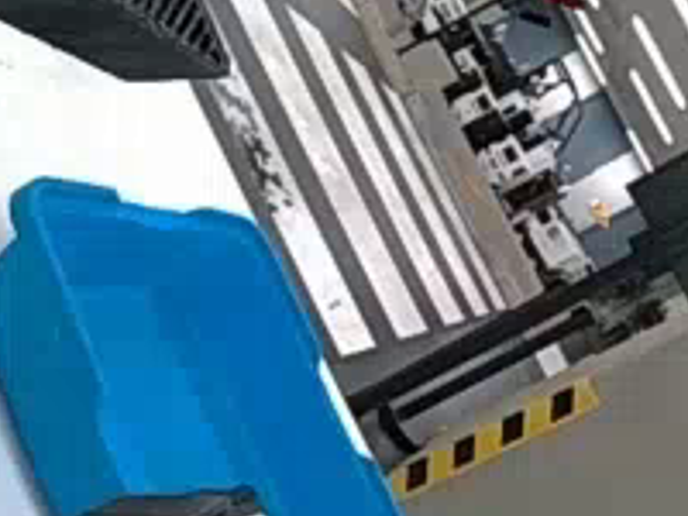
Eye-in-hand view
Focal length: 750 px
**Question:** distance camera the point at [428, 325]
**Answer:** 399.1 centimeters.

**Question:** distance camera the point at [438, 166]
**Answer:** 701.2 centimeters.

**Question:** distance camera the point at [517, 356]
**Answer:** 289.8 centimeters.

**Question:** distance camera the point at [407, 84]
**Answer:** 750.9 centimeters.

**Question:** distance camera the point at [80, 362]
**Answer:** 36.9 centimeters.

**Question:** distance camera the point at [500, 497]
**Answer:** 245.4 centimeters.

